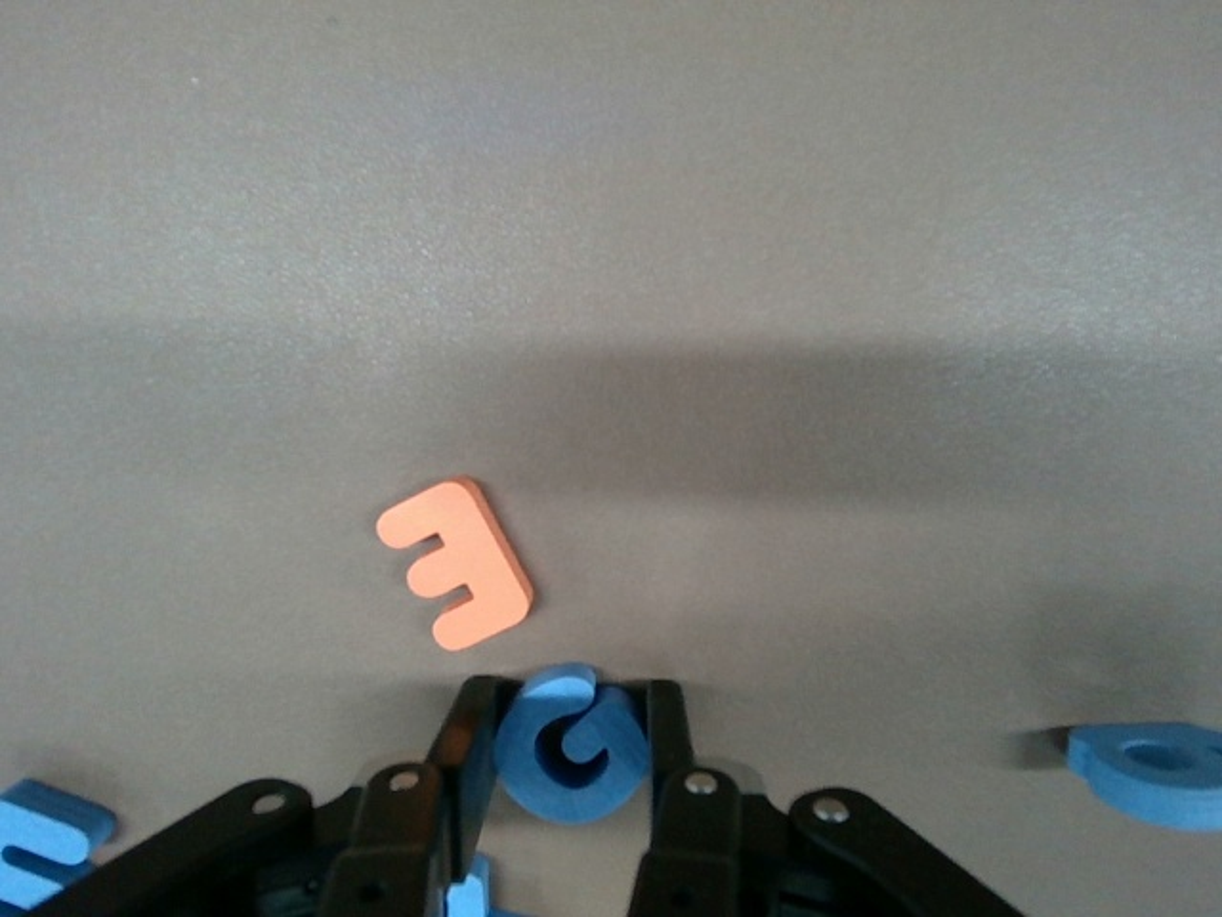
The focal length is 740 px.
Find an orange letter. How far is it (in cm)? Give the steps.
Pixel: (472, 558)
Endpoints: (419, 494), (495, 633)
Apparent size = √((495 - 419)² + (633 - 494)²) = 158 px
True size ≈ 3.1 cm
Depth = focal length × true size / apparent size = 740 × 3.1 / 158 = 14.5 cm
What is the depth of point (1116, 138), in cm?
13.7
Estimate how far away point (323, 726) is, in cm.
16.0
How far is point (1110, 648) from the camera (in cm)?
15.3
